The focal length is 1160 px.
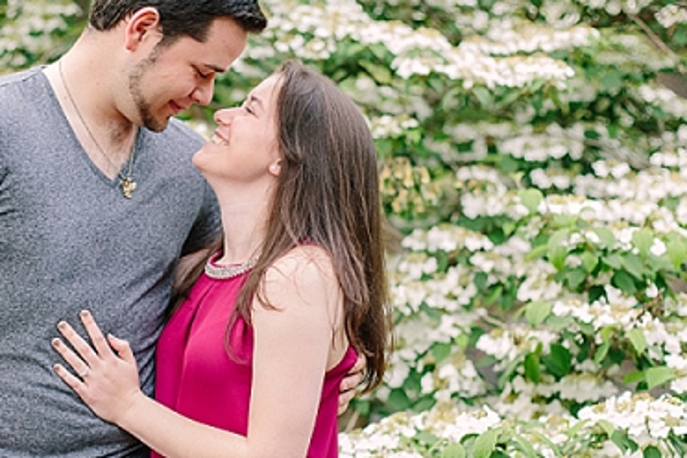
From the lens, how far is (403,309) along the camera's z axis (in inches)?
133

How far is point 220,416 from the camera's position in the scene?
5.39ft

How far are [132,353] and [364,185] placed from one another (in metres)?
0.42

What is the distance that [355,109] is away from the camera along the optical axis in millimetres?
1746

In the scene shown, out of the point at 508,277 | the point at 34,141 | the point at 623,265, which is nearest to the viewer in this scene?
the point at 34,141

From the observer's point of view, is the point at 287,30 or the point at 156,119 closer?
the point at 156,119

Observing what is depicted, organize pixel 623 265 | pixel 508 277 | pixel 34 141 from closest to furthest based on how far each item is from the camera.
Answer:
pixel 34 141 < pixel 623 265 < pixel 508 277

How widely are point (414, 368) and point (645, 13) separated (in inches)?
57.1

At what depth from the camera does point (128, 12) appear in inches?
65.4

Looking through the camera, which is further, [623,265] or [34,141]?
[623,265]

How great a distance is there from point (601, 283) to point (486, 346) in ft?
1.08

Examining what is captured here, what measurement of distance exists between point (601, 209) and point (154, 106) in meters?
1.71

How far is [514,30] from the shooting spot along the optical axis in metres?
3.78

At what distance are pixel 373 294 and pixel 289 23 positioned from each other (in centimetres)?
193

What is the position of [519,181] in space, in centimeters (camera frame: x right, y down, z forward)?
(54, -14, 363)

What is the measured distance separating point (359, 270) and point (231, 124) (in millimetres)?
290

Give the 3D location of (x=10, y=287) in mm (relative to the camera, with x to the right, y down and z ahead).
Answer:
(-467, 81, 1592)

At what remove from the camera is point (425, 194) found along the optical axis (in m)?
3.63

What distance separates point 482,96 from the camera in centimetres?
339

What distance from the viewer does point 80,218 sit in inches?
64.1

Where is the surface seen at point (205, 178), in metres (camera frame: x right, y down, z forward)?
(-0.21, -0.08, 1.78)

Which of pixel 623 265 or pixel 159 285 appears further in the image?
pixel 623 265

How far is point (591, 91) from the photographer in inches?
150
